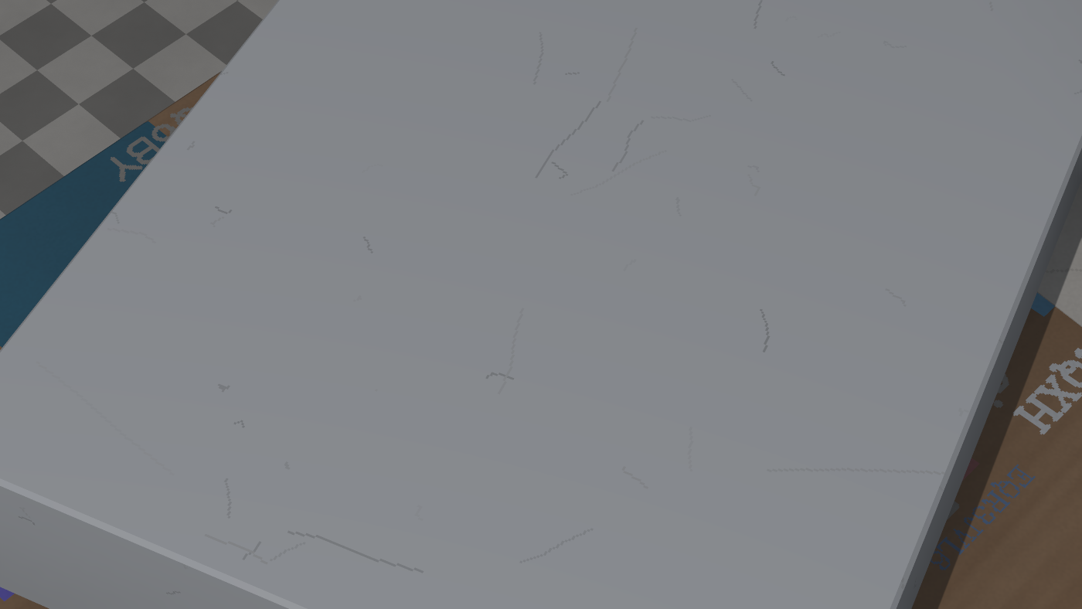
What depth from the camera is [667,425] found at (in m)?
0.308

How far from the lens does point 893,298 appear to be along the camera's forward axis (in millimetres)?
323

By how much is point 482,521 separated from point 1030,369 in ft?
0.405

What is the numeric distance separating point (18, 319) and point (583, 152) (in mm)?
117

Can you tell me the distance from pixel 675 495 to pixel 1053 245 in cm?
11.2

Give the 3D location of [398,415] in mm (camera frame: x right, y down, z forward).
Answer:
(-23, 18, 310)

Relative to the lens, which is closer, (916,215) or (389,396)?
(389,396)

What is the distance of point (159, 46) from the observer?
61.66 inches

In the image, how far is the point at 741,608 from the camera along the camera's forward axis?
0.288m

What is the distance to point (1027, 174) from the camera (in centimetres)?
34.0

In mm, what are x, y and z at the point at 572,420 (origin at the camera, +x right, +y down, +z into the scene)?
(5, 18, 309)

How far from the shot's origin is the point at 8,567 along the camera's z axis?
12.94 inches

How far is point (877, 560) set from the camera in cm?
29.3

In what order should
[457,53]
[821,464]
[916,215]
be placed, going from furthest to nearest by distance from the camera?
[457,53] → [916,215] → [821,464]

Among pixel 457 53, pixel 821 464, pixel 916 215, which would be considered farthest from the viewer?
pixel 457 53

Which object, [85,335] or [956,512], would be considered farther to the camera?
[956,512]

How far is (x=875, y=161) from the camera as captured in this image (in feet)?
1.123

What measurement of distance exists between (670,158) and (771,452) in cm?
6.4

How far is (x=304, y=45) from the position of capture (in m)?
0.362

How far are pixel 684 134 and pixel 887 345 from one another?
56mm

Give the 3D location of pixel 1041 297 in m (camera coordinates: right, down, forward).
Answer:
(0.097, -0.001, 0.376)

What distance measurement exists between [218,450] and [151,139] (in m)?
0.117
